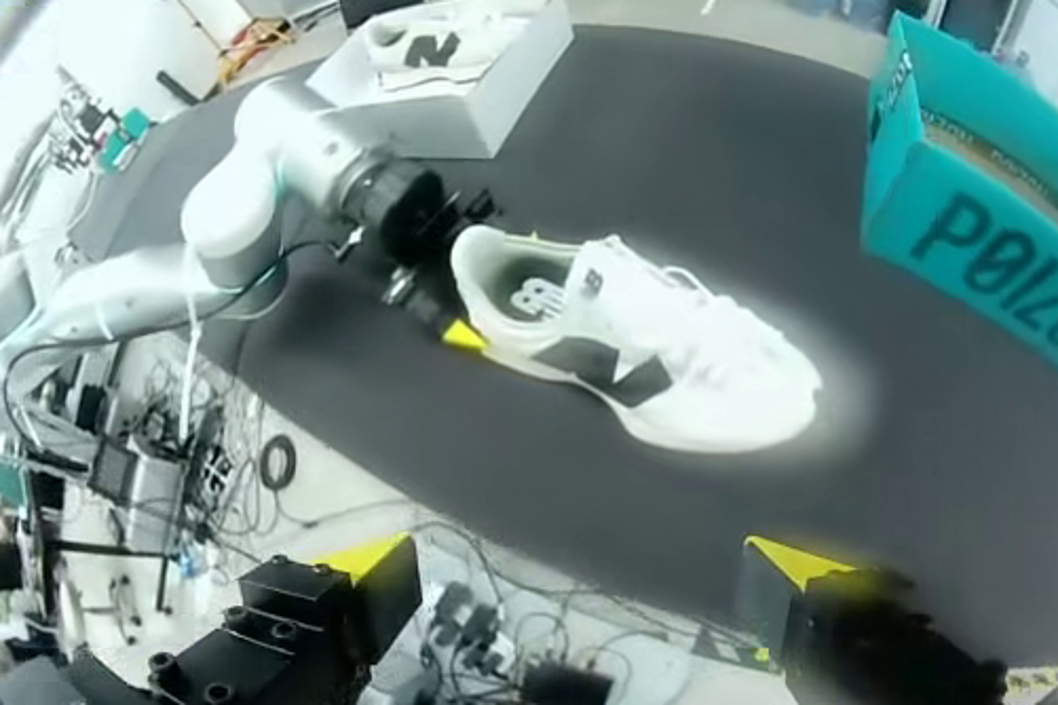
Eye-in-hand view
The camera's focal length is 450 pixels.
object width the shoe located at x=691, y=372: 10 cm.
